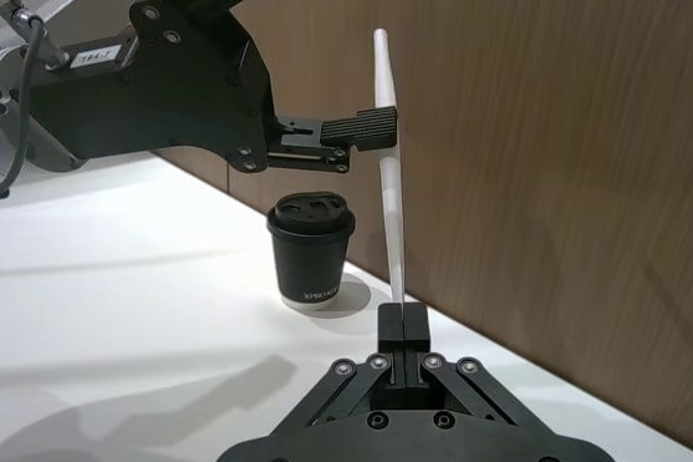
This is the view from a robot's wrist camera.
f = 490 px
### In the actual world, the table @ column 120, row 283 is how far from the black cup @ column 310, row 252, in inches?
8.7 in

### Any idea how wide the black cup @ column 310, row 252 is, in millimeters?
73 mm

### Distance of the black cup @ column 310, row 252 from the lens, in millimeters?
466 mm

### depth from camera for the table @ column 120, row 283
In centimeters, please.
52.0 cm

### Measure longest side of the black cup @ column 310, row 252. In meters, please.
0.113 m

